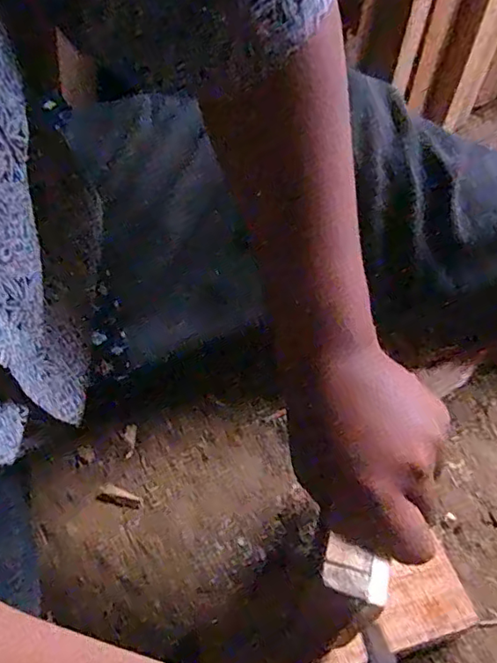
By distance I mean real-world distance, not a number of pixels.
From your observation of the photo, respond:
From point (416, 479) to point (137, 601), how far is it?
0.263 meters

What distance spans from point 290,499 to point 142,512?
0.135m

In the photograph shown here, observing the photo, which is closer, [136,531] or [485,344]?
[136,531]

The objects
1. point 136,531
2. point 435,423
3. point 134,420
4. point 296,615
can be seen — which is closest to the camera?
point 435,423

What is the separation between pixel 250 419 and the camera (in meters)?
0.557

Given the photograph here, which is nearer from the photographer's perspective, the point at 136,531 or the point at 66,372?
the point at 66,372

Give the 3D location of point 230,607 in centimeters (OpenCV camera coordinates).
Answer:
(-1.4, 22.5, 44.0)

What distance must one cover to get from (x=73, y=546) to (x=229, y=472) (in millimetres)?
155

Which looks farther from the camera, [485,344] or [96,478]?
[485,344]

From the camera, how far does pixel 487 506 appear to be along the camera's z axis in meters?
0.502

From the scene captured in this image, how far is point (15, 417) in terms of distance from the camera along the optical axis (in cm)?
31.5

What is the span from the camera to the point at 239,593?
448mm

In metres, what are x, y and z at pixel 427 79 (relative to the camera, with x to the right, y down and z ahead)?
(0.212, -0.298, 0.732)

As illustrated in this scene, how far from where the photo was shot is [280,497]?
0.502 m

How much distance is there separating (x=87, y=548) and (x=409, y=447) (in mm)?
301

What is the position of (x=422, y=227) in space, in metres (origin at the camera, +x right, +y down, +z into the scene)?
(0.143, -0.084, 0.494)

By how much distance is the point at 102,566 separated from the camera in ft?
1.503

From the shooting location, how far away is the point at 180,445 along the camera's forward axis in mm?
538

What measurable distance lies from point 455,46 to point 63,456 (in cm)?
66.6

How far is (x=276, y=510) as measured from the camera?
494 mm

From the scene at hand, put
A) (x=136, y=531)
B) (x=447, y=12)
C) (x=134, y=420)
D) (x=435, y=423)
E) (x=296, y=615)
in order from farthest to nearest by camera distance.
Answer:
(x=447, y=12) > (x=134, y=420) > (x=136, y=531) > (x=296, y=615) > (x=435, y=423)

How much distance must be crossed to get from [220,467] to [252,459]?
3.1cm

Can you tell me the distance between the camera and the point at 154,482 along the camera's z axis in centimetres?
50.8
